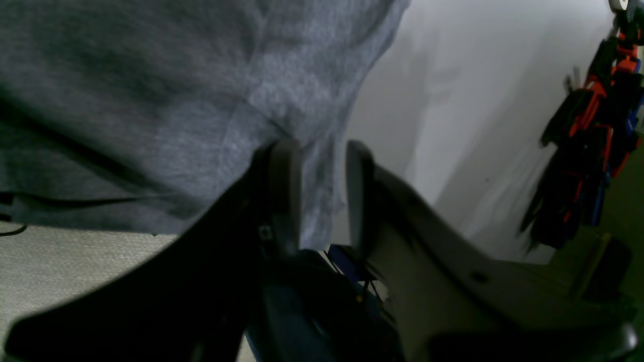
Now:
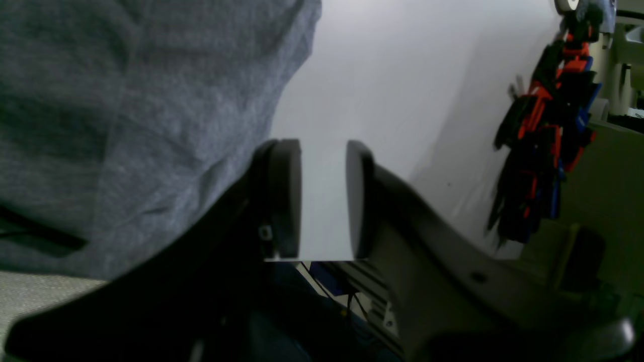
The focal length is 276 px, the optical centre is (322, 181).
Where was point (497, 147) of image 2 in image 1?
[543, 143]
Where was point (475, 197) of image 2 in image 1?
[512, 196]
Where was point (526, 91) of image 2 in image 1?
[582, 85]
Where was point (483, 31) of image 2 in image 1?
[545, 14]
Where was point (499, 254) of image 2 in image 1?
[528, 257]
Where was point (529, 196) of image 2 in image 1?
[571, 200]
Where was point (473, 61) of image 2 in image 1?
[530, 47]
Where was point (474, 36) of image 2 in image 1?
[536, 19]
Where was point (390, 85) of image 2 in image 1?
[441, 67]
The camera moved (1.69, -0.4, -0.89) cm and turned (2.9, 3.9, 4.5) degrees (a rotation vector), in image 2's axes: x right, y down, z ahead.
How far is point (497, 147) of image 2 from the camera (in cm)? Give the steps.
Match in image 1: (543, 143)
Lens distortion: small
With the camera's turn undone = (543, 143) rotated by (-2.9, -3.9, -4.5) degrees = (510, 143)
Parallax in x = 510 - 497 = 13 px
Pixels from centre = 510 - 322 = 188 px
Depth = (focal length · move right - pixels from centre · move ahead) / parallax = (276 · 1.69 - 188 · (-0.89)) / 13 = (466.44 - (-167.32)) / 13 = 633.76 / 13 = 48.8 cm
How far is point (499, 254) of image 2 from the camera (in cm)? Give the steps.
Match in image 1: (528, 257)
Lens distortion: small
With the camera's turn undone = (528, 257) rotated by (-2.9, -3.9, -4.5) degrees = (508, 253)
Parallax in x = 508 - 499 = 9 px, too small to triangulate
Estimated depth ≈ 66.7 cm
